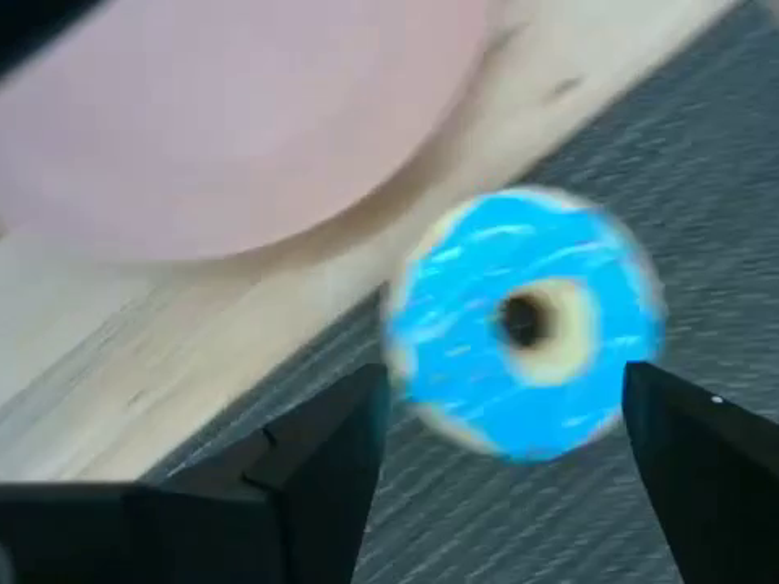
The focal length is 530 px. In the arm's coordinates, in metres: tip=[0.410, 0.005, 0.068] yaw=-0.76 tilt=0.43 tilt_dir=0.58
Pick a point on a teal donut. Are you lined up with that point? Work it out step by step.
Teal donut: at (523, 326)
Going straight down, the gripper lands at: (482, 373)
Offset right in the picture ≈ 0.013 m
Offset up in the picture ≈ 0.014 m
Picture right, in the arm's axes = (cos(yaw), sin(yaw)) = (cos(-0.76), sin(-0.76)) = (0.725, -0.689)
Picture up, in the arm's axes = (-sin(yaw), cos(yaw)) = (0.689, 0.725)
Move = offset right × picture right + offset up × picture up = 0.013 × (0.725, -0.689) + 0.014 × (0.689, 0.725) = (0.019, 0.001) m
Goal = tip + move = (0.410, 0.005) + (0.019, 0.001) = (0.429, 0.006) m
Distance to move = √(0.019² + 0.001²) = 0.019 m
Lined up (within 0.02 m)? 0.019 < 0.02, so yes
